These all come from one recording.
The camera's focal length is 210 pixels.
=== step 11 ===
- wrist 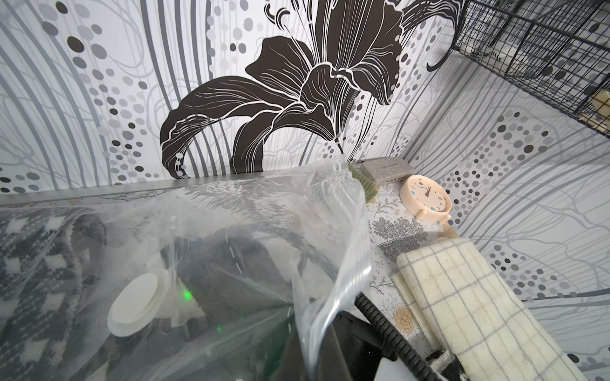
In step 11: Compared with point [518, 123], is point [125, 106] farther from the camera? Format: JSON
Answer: {"answer": false}
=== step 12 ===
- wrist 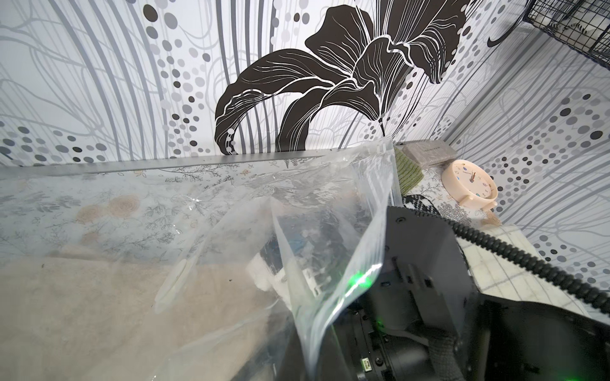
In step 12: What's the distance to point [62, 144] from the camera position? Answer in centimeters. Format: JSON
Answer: {"answer_cm": 33.8}
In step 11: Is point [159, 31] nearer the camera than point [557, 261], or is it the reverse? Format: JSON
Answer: {"answer": "point [159, 31]"}
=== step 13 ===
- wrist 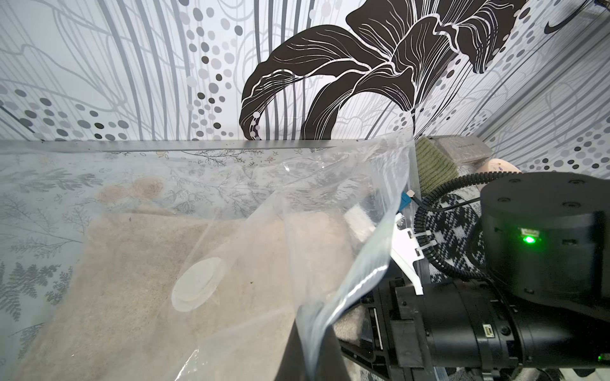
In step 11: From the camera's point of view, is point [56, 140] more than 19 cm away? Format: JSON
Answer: {"answer": true}
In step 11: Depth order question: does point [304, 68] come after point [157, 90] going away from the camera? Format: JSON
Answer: {"answer": true}
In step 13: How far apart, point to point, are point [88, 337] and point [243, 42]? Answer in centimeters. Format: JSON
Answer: {"answer_cm": 36.6}
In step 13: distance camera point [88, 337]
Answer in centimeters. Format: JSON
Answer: {"answer_cm": 21.2}
